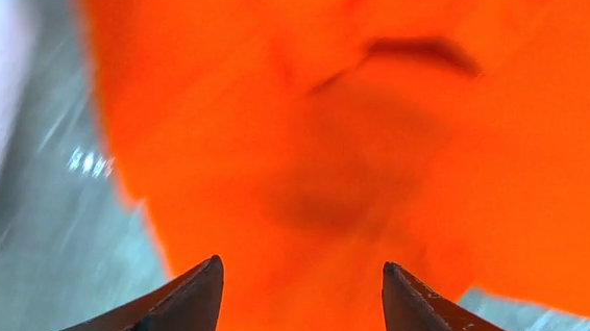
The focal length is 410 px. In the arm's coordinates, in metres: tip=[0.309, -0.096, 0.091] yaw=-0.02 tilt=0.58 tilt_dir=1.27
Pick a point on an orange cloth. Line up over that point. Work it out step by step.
Orange cloth: pixel (315, 125)
Going straight down, the gripper lands at: (281, 206)
Offset right in the picture ≈ 0.018 m
Offset up in the picture ≈ 0.044 m
Picture right, in the arm's axes = (cos(yaw), sin(yaw)) = (cos(-0.02), sin(-0.02)) = (1.000, -0.020)
Picture up, in the arm's axes = (-sin(yaw), cos(yaw)) = (0.020, 1.000)
Move = offset right × picture right + offset up × picture up = 0.018 × (1.000, -0.020) + 0.044 × (0.020, 1.000) = (0.019, 0.044) m
Target = tip + move = (0.309, -0.096) + (0.019, 0.044) = (0.328, -0.052) m
Distance to move = √(0.019² + 0.044²) = 0.048 m
Lined up already (within 0.02 m)? 0.048 ≥ 0.02, so no
